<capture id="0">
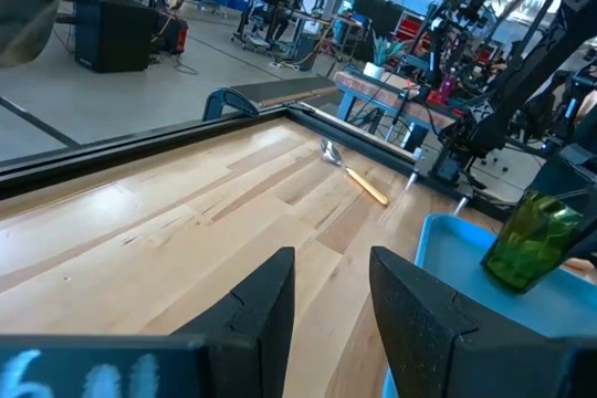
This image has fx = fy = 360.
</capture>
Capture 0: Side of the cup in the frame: right.
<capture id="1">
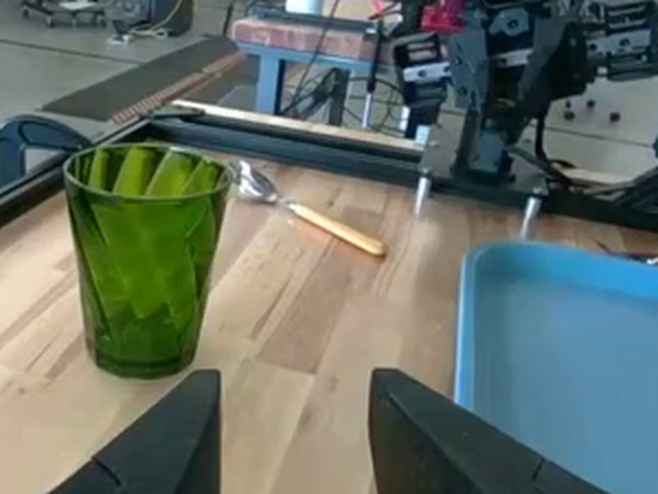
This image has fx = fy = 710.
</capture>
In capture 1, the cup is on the left.
